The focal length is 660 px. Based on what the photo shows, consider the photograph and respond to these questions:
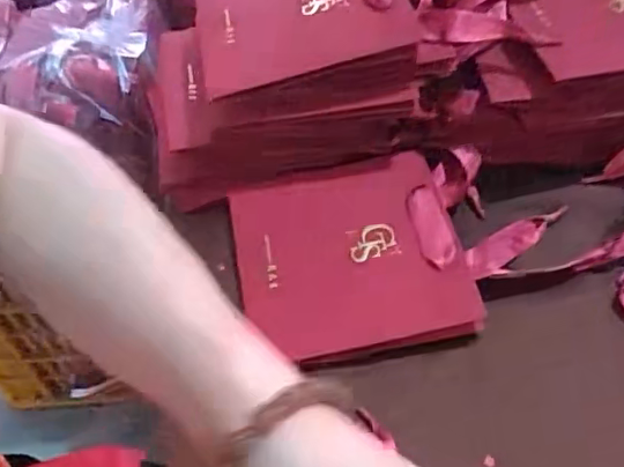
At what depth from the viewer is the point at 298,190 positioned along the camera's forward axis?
44.9cm

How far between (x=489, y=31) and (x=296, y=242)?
18.3 centimetres

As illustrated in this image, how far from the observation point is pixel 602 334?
40.1cm

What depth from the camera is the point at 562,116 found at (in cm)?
43.2

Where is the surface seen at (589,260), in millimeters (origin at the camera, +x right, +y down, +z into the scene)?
(178, 17, 422)

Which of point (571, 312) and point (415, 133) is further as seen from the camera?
point (415, 133)

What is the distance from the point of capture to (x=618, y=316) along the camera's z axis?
1.314 ft

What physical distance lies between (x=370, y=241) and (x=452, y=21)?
0.150 metres

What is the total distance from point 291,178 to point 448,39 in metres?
0.139

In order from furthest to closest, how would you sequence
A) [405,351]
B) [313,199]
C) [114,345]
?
[313,199] > [405,351] > [114,345]

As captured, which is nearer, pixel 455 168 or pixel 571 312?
pixel 571 312

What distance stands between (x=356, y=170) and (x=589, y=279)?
168 millimetres

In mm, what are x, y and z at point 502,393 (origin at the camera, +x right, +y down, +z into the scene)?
(122, 102, 421)

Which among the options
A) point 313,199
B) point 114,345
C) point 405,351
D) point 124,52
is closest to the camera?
point 114,345

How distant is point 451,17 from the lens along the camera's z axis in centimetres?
42.0

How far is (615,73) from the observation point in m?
0.407

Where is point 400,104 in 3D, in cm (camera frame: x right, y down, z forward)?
(5.7, -8.3, 42.2)

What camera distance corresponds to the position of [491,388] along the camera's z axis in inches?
16.67

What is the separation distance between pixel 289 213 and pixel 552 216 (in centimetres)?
17.9

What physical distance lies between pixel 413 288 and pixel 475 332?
45 millimetres

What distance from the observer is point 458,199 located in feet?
1.497

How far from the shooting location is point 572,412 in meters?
0.405

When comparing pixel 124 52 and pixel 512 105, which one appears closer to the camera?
pixel 512 105
